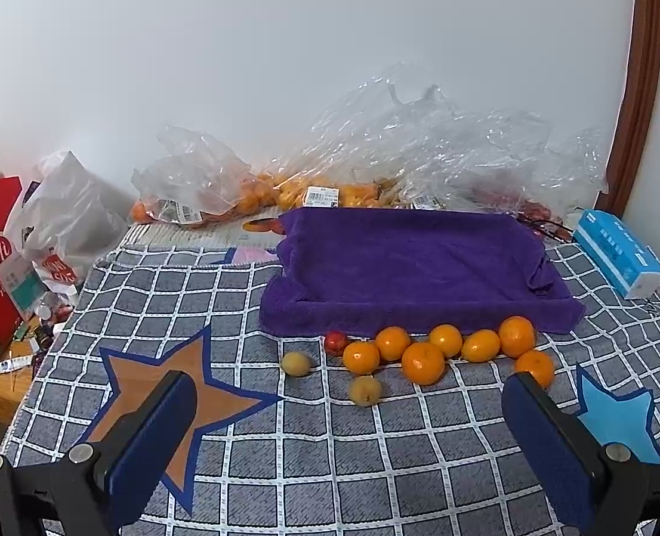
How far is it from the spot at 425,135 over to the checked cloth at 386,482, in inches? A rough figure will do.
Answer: 19 in
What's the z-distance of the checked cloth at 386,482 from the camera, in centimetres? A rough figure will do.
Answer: 24 cm
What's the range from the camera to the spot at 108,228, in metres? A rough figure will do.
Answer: 0.58 m
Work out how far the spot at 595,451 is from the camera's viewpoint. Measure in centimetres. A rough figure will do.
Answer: 6 cm
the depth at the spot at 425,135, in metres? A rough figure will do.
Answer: 0.54 m
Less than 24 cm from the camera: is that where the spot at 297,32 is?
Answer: no
